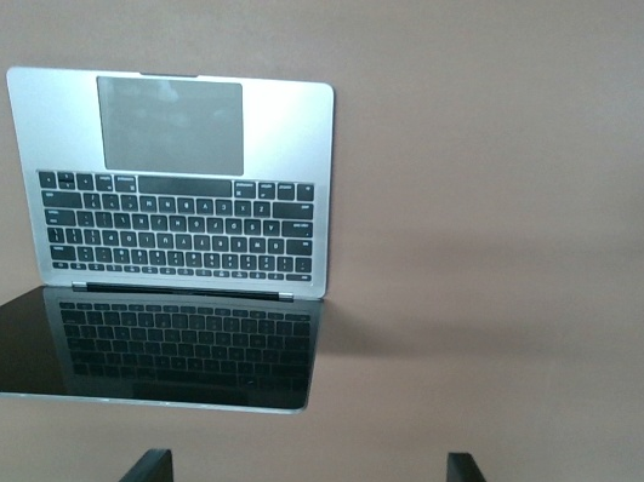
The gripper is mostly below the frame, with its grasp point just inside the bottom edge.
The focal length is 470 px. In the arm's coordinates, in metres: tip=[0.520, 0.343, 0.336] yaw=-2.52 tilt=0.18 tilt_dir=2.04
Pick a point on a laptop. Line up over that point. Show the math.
Laptop: at (178, 190)
Going straight down, the gripper lands at: (339, 255)
Error right in the image ≈ -0.158 m
Error up in the image ≈ 0.069 m
Image right, in the arm's axes = (cos(yaw), sin(yaw)) = (cos(-2.52), sin(-2.52)) = (-0.813, -0.582)
Image up, in the arm's axes = (-sin(yaw), cos(yaw)) = (0.582, -0.813)
Move = error right × image right + error up × image up = -0.158 × (-0.813, -0.582) + 0.069 × (0.582, -0.813) = (0.169, 0.036) m
Target = tip + move = (0.520, 0.343) + (0.169, 0.036) = (0.689, 0.379) m
Distance to move = √(0.169² + 0.036²) = 0.173 m
Already lined up (within 0.02 m)? 0.173 ≥ 0.02, so no
